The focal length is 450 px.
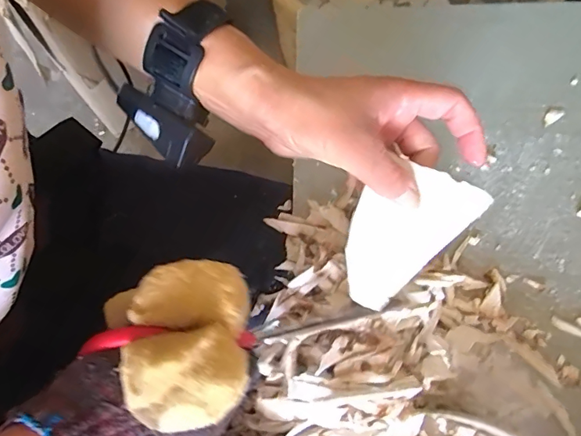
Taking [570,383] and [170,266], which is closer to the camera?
[170,266]

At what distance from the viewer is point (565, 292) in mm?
344

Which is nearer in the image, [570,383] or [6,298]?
[6,298]

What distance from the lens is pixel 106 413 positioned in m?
0.209

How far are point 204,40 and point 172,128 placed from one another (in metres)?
0.061

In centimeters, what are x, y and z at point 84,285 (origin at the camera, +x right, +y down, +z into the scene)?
(-15.7, 5.2, 33.7)

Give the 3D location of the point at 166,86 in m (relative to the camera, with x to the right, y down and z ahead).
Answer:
(-0.082, -0.087, 0.293)

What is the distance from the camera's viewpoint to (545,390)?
0.317 meters

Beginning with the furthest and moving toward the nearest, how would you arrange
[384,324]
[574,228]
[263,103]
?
[574,228] > [384,324] > [263,103]

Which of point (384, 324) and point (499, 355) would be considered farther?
point (499, 355)

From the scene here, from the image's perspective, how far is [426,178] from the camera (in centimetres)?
28.4

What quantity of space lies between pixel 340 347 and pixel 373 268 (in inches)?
2.12

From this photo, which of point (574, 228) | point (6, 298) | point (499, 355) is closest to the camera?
point (6, 298)

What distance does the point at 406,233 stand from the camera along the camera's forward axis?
28.4cm

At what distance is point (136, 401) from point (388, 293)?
0.513 ft

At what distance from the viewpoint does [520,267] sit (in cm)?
35.2

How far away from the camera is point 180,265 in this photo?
22.6cm

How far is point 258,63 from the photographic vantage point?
0.262m

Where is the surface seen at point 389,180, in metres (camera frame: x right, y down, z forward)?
(0.057, -0.022, 0.262)

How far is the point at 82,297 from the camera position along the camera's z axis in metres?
0.334

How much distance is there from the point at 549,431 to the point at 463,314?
8.9 centimetres

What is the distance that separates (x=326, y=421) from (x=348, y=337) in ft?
0.168

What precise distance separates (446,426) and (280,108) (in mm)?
233
